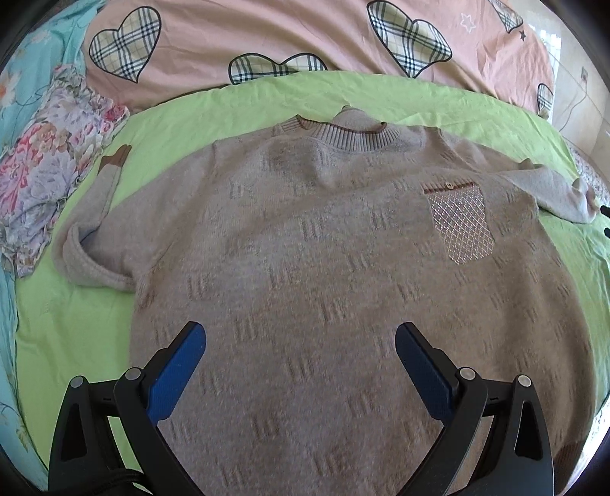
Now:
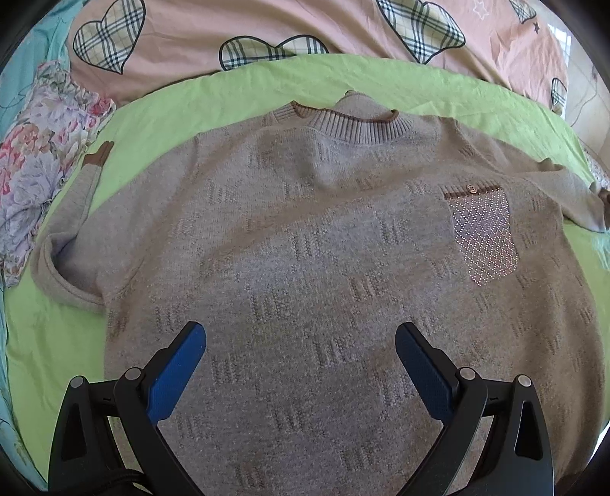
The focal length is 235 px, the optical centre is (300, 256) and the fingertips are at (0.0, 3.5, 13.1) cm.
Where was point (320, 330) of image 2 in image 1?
[324, 293]
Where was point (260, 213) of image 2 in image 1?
[273, 205]
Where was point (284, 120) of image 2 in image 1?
[290, 131]
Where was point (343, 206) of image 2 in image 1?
[340, 198]
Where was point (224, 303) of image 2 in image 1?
[246, 273]
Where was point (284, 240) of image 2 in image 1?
[295, 225]
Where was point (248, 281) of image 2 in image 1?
[266, 255]
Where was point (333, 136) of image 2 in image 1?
[332, 144]
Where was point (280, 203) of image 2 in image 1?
[289, 198]
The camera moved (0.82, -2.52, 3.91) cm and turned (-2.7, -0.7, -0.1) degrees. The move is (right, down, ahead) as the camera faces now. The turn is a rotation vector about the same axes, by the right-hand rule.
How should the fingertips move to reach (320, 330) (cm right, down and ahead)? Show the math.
In image 1: (324, 293)
Lens distortion: small
Without the rotation = (324, 293) rotated by (2.7, 0.7, 0.1) degrees = (327, 282)
Parallax in y = 282 − 330 = -48 px
Pixels from centre = 282 − 256 = 26 px
Depth = (focal length × move down − pixels from centre × move ahead) ÷ parallax = (235 × (-2.52) − 26 × 3.91) ÷ (-48) = (-592.2 − 101.66) ÷ (-48) = -693.86 ÷ (-48) = 14.5 cm
Right of the camera = (x − centre x) × depth ÷ focal length = (320 − 300) × 14.5 ÷ 235 = 1.2 cm
Down from the camera = (y − centre y) × depth ÷ focal length = (330 − 256) × 14.5 ÷ 235 = 4.6 cm
Offset = (right, down, depth) − fingertips = (1.2, 4.6, 14.5) − (0.0, 3.5, 13.1) = (1.2, 1.1, 1.4) cm
Would closing now pinch that exact spot? maybe
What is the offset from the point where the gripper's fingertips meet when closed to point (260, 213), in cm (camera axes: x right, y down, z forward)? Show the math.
In image 1: (273, 205)
Lens distortion: small
Without the rotation = (273, 205) rotated by (2.7, 0.7, 0.1) degrees = (276, 193)
Parallax in y = 193 − 213 = -20 px
Pixels from centre = 193 − 256 = -63 px
Depth = (focal length × move down − pixels from centre × move ahead) ÷ parallax = (235 × (-2.52) − (-63) × 3.91) ÷ (-20) = (-592.2 − (-246.33)) ÷ (-20) = -345.87 ÷ (-20) = 17.3 cm
Right of the camera = (x − centre x) × depth ÷ focal length = (260 − 300) × 17.3 ÷ 235 = -2.9 cm
Down from the camera = (y − centre y) × depth ÷ focal length = (213 − 256) × 17.3 ÷ 235 = -3.2 cm
Offset = (right, down, depth) − fingertips = (-2.9, -3.2, 17.3) − (0.0, 3.5, 13.1) = (-2.9, -6.7, 4.2) cm
Would closing now pinch that exact spot? no
